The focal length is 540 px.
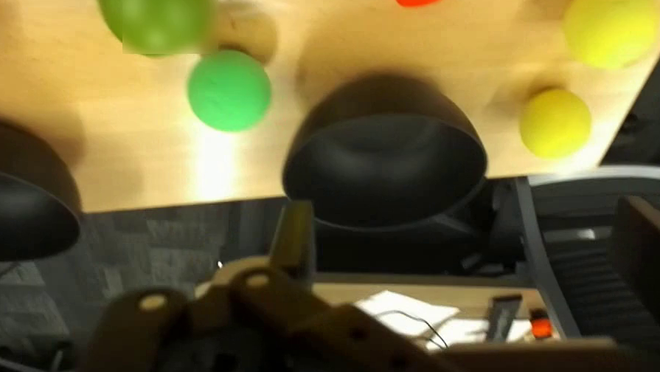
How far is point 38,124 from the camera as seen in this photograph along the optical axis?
467mm

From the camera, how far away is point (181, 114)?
452 millimetres

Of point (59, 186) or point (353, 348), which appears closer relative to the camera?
point (353, 348)

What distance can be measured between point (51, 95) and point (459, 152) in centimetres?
32.8

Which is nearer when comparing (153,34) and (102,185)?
(153,34)

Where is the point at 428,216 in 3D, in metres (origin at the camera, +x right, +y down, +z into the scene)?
(0.094, 0.029, 0.508)

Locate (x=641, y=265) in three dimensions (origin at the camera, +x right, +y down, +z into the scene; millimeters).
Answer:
(82, 21, 135)

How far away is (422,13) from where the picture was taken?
14.64 inches

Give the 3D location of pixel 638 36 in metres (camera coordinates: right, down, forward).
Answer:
(0.205, -0.100, 0.346)

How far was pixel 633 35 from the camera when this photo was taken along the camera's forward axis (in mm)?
346

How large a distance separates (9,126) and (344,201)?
0.282 m

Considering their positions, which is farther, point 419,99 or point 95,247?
point 95,247

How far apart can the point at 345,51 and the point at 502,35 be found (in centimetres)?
11.4

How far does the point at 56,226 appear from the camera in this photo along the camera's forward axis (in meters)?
0.544

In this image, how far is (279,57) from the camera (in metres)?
0.404

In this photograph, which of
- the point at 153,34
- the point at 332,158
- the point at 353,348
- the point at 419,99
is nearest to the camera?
the point at 353,348

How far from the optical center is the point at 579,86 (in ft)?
1.389

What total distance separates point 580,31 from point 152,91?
0.317m

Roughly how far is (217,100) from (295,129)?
9.5 cm

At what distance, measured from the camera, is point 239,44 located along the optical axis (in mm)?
397

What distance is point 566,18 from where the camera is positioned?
1.205ft

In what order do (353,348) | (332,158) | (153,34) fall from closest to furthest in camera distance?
(353,348), (153,34), (332,158)
